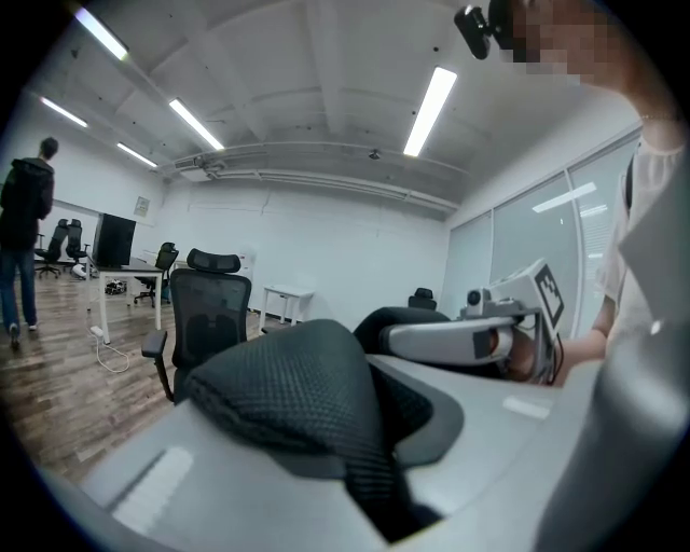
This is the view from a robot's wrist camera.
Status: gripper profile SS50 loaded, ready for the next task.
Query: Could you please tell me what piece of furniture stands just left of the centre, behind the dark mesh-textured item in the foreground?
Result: A black office chair
Query: How far is the surface at x=417, y=211 away from the surface at x=375, y=259 in metres?
Result: 1.36 meters.
Query: Guess how far the surface at x=375, y=259 is from the lens. Measure in metres.
Result: 3.06 meters.
Query: How far is the surface at x=284, y=193 from me, looking through this camera in metres?
Result: 3.17 meters.
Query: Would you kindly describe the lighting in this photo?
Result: The room is lit by bright, white strip lights on the ceiling.
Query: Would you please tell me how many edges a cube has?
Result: Twelve edges
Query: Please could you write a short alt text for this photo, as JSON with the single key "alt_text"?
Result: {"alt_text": "Fisheye view of a white-walled room with a wooden-look floor, office furniture and two people"}
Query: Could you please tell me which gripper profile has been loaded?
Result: The loaded gripper profile is SS50.
